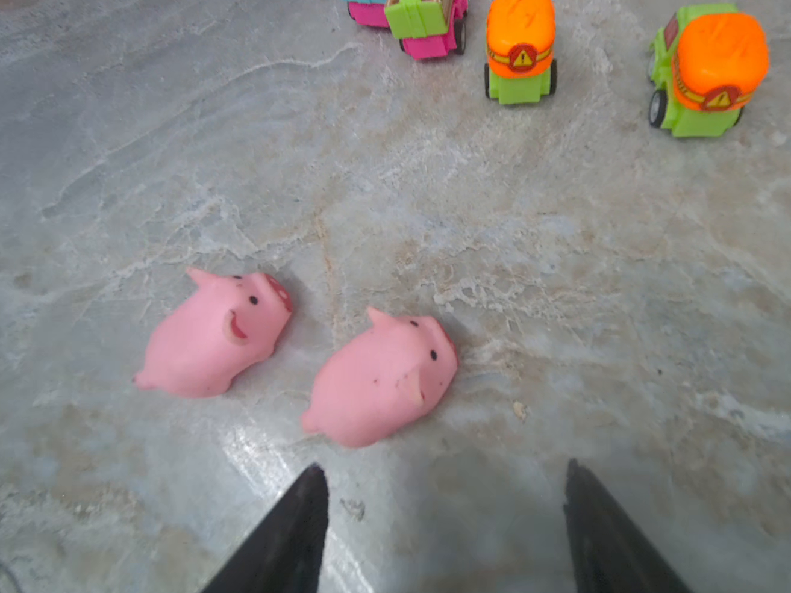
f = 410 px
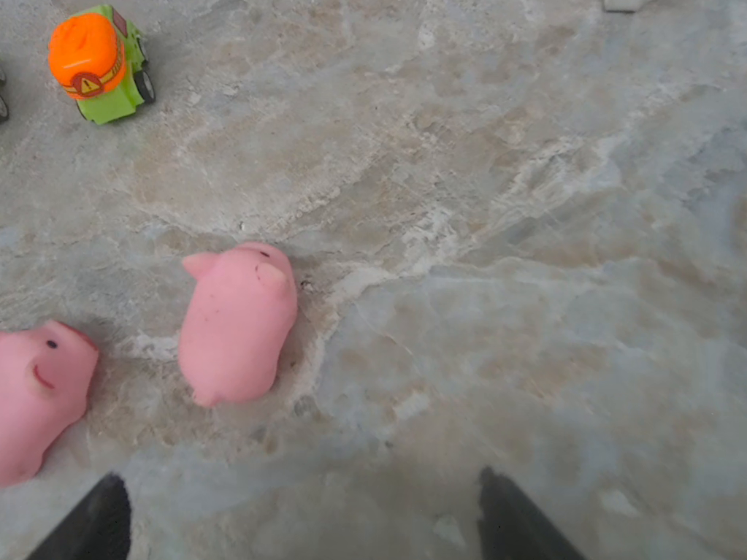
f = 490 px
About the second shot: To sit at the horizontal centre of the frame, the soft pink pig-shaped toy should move right.
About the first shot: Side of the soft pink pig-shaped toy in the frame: left.
